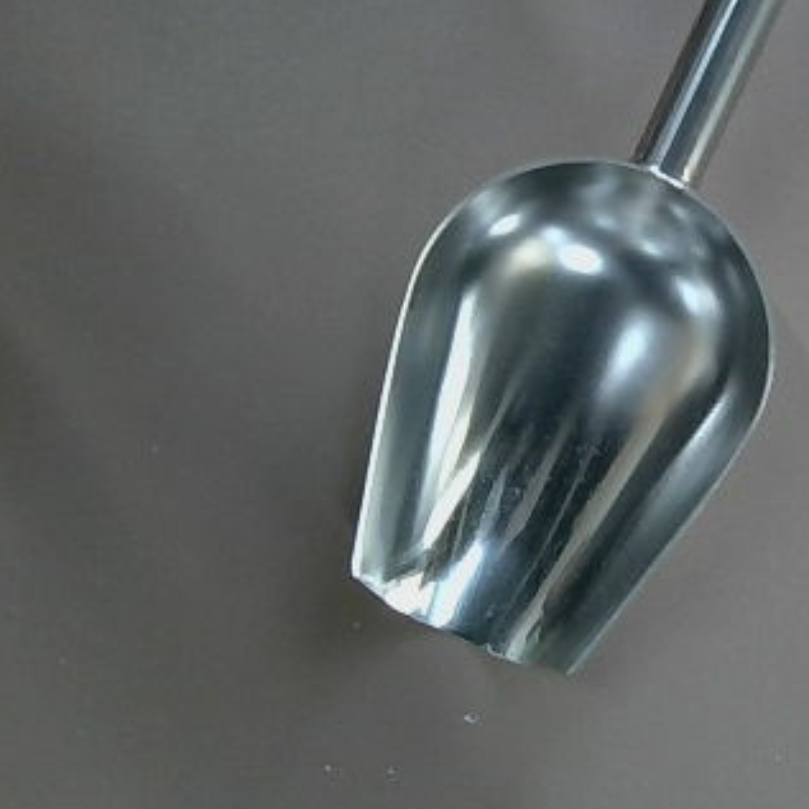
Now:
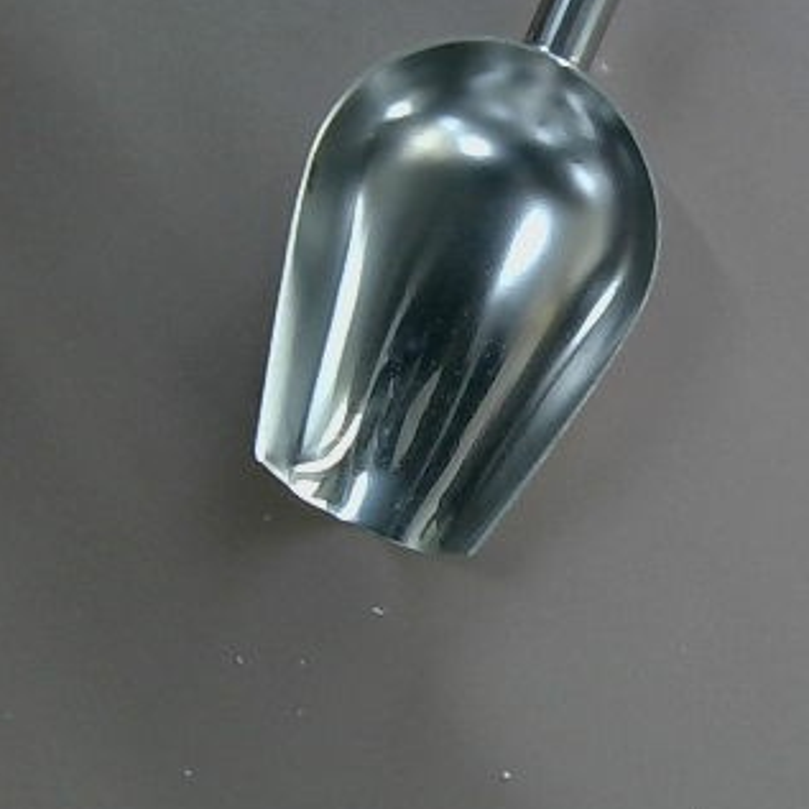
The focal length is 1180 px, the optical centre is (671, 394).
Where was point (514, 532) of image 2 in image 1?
[607, 639]
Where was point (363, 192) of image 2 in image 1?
[465, 307]
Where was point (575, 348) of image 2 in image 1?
[681, 464]
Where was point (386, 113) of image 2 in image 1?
[489, 229]
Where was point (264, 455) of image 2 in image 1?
[359, 568]
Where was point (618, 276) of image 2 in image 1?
[726, 394]
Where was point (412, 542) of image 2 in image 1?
[510, 654]
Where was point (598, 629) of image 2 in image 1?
[692, 737]
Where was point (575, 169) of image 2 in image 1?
[681, 282]
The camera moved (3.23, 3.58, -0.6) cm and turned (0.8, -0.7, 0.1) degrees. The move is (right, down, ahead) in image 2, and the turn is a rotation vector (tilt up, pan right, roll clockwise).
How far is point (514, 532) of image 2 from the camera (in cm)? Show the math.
Same point in image 1: (607, 639)
Lens distortion: small
Without the rotation = (607, 639) rotated by (-0.8, 0.7, -0.1) degrees = (622, 656)
Shift in y = 656 - 532 = 124 px
Pixels from centre = 656 - 394 = 262 px
Depth = (focal length · move down - pixels from centre · move ahead) / shift = (1180 · 3.58 - 262 · (-0.6)) / 124 = (4224.4 - (-157.2)) / 124 = 4381.6 / 124 = 35.3 cm
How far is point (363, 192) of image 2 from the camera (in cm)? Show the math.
Same point in image 1: (465, 307)
Lens distortion: small
Without the rotation = (465, 307) rotated by (-0.8, 0.7, -0.1) degrees = (480, 324)
Shift in y = 324 - 192 = 132 px
Pixels from centre = 324 - 394 = -70 px
Depth = (focal length · move down - pixels from centre · move ahead) / shift = (1180 · 3.58 - (-70) · (-0.6)) / 132 = (4224.4 - 42) / 132 = 4182.4 / 132 = 31.7 cm
